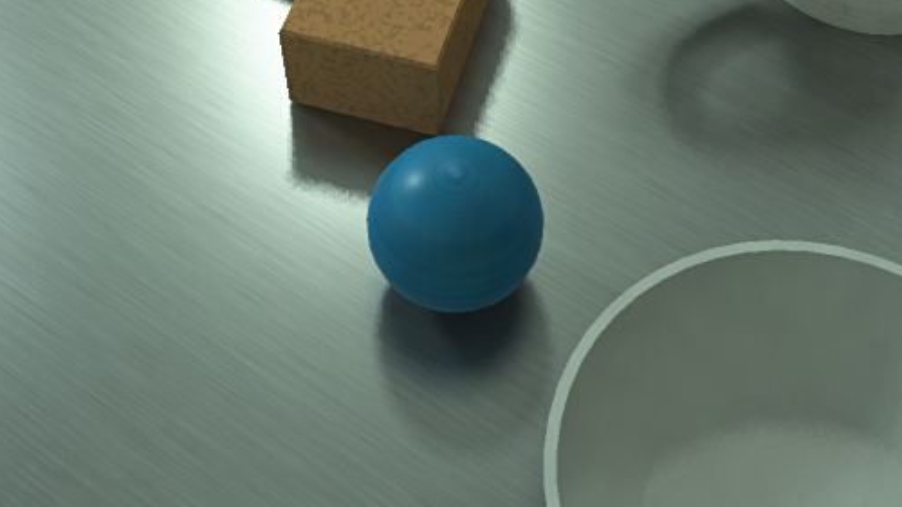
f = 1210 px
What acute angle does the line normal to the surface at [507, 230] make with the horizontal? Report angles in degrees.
41°
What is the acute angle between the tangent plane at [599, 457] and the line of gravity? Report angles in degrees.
43°
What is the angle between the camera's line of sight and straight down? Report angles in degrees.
31°
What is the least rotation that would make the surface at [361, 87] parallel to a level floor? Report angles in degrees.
90°
